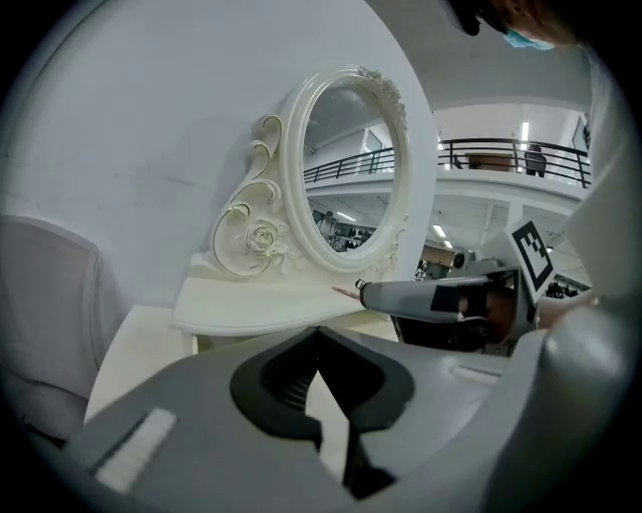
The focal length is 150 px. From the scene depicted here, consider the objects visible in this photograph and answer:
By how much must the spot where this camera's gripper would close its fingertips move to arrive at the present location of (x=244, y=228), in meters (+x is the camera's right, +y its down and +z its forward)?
(-0.141, -0.102, 0.142)

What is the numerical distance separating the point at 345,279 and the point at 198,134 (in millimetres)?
493

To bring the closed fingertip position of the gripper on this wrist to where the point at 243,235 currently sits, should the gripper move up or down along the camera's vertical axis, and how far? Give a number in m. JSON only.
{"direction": "up", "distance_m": 0.089}

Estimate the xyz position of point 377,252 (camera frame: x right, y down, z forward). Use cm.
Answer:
(20.3, -1.1, 50.4)

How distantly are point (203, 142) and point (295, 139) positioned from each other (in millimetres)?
175

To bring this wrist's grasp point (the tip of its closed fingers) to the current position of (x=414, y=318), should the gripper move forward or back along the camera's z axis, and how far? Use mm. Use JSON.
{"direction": "back", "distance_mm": 22}

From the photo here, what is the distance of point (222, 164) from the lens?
0.764 ft

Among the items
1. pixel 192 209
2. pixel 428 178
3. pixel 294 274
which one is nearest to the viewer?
pixel 192 209

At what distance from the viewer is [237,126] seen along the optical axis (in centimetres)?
22.1

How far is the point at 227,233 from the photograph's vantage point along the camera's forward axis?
9.36 inches

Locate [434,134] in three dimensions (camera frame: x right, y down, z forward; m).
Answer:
(0.738, -0.776, 0.667)

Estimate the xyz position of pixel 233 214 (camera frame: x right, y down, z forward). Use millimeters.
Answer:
(-145, -70, 233)

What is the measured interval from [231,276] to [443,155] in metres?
4.092

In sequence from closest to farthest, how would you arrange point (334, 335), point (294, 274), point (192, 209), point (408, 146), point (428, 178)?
point (334, 335), point (192, 209), point (294, 274), point (408, 146), point (428, 178)

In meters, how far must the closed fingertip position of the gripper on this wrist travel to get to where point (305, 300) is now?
0.192

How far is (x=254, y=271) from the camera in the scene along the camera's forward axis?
11.16 inches

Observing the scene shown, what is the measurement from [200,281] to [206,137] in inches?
10.46

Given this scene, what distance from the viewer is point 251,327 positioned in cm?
16.9

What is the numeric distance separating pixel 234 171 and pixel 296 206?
0.465 feet

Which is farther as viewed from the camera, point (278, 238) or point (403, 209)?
point (403, 209)

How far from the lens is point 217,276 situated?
243 mm

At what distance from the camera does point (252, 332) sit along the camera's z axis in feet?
0.547

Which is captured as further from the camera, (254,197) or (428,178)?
(428,178)

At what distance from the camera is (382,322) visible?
471 millimetres

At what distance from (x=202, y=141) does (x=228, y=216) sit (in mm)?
162

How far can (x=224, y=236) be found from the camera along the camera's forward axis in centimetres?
23.5

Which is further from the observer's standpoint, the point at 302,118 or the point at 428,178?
the point at 428,178
